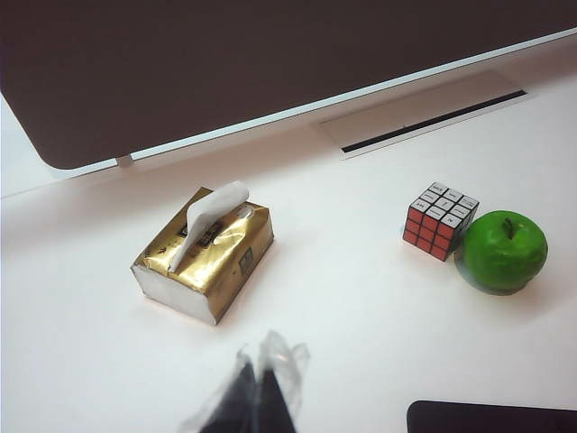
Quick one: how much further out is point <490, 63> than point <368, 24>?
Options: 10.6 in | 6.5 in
6.5 in
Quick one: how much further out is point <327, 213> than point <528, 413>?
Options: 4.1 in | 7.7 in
7.7 in
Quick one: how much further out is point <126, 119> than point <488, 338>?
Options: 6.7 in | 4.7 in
6.7 in
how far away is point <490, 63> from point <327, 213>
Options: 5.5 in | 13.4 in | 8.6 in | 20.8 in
20.8 in
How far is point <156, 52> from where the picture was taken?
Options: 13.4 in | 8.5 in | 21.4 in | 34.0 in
21.4 in
